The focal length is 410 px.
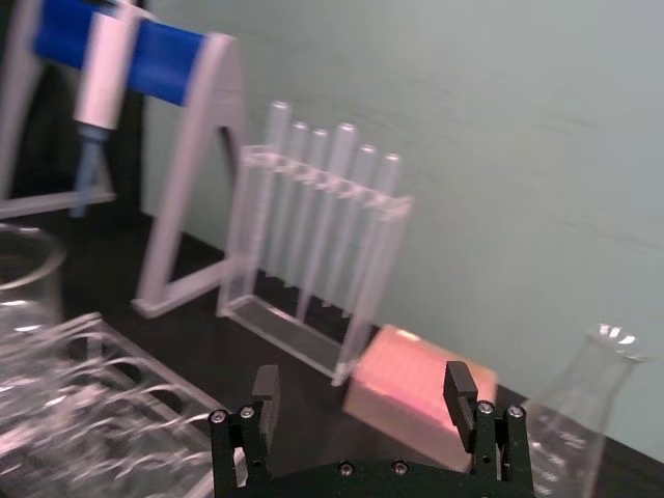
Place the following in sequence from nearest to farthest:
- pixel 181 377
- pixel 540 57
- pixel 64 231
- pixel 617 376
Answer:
pixel 617 376
pixel 181 377
pixel 64 231
pixel 540 57

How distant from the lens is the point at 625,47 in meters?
0.543

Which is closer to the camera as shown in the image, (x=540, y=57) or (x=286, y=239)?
(x=540, y=57)

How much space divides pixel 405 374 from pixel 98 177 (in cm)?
53.5

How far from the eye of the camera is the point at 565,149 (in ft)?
1.997

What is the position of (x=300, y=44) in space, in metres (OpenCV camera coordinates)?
(-0.056, -0.374, 0.738)

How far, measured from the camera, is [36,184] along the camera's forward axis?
2.040ft

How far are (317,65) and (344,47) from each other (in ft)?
0.197

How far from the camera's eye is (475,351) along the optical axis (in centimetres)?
77.1

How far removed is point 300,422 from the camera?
34.8 centimetres

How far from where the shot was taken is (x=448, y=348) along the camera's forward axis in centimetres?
79.1

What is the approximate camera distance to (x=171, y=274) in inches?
19.68

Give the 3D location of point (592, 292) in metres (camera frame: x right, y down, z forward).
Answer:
(0.421, 0.068, 0.652)

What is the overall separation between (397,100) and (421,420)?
1.756 ft

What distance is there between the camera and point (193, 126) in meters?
0.368

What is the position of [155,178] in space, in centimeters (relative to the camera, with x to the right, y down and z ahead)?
(-42.9, -17.3, 99.1)

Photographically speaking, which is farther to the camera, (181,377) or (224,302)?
(224,302)

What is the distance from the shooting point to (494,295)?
0.724 meters

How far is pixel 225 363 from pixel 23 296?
192 millimetres

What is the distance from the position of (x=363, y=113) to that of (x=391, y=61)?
9.6 cm

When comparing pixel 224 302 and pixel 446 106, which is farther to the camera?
pixel 446 106

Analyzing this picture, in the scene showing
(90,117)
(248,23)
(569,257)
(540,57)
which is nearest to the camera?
(90,117)

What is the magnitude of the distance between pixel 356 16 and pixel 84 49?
433mm
